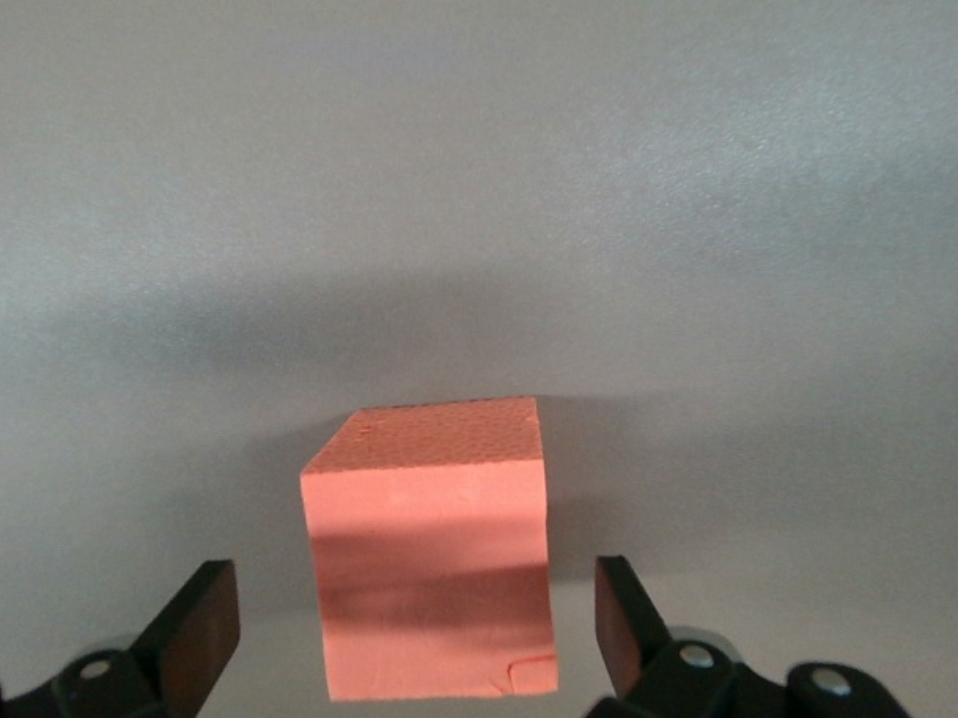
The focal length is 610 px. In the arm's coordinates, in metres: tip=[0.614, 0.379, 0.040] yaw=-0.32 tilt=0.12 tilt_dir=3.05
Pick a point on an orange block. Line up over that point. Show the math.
Orange block: at (425, 496)
Going straight down, the gripper lands at: (418, 564)
Gap right in the image ≈ 0.005 m
Gap up in the image ≈ 0.028 m
Image right, in the arm's axes = (cos(yaw), sin(yaw)) = (cos(-0.32), sin(-0.32)) = (0.949, -0.315)
Image up, in the arm's axes = (-sin(yaw), cos(yaw)) = (0.315, 0.949)
Move = gap right · image right + gap up · image up = 0.005 · (0.949, -0.315) + 0.028 · (0.315, 0.949) = (0.014, 0.025) m
Target = tip + move = (0.614, 0.379) + (0.014, 0.025) = (0.628, 0.404) m
Length of the move = √(0.014² + 0.025²) = 0.029 m
Lined up before the move (within 0.02 m)? 0.029 ≥ 0.02, so no
